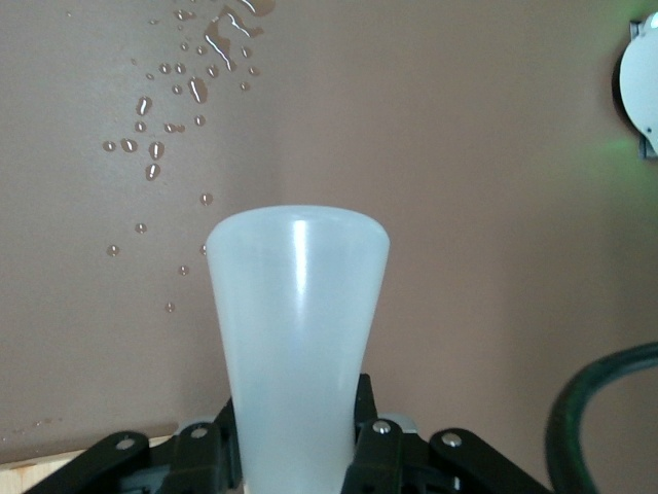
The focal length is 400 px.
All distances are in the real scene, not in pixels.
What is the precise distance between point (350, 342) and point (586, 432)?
21.18 inches

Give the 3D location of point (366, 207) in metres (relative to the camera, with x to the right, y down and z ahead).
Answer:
(0.036, -0.043, 0.413)

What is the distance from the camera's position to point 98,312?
0.34 metres

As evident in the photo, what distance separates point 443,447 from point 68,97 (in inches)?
14.97

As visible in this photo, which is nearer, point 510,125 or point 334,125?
point 334,125

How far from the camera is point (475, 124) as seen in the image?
457mm

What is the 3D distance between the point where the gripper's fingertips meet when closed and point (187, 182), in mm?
258

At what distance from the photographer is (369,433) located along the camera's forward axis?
0.372 ft

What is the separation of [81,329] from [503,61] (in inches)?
20.68

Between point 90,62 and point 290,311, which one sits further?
point 90,62

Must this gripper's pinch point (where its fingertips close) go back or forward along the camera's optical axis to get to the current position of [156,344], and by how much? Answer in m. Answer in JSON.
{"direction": "forward", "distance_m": 0.185}

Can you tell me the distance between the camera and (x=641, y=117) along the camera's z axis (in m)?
0.51

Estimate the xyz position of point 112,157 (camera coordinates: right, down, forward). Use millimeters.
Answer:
(-188, -78, 340)

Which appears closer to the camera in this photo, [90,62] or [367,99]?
[90,62]

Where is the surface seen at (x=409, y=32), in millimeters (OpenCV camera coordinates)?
(85, -236, 431)

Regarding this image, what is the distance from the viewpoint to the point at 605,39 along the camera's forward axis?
522 mm

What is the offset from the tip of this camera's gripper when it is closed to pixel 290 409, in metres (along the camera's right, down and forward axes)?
(-0.002, -0.010, -0.042)

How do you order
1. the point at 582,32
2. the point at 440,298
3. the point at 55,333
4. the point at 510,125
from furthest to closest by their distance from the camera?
the point at 582,32, the point at 510,125, the point at 440,298, the point at 55,333

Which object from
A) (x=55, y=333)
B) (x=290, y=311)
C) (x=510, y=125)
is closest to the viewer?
(x=290, y=311)

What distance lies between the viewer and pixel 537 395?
0.48 meters

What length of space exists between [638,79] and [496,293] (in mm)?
331

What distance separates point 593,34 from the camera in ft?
1.69

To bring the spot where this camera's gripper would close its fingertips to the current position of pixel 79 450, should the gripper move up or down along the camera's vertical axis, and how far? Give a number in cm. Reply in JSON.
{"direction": "down", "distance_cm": 10.8}

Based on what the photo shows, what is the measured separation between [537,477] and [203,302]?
45.1cm

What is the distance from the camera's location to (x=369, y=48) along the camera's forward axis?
416 mm

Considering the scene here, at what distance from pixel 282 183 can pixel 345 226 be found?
265mm

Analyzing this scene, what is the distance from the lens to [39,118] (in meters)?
0.32
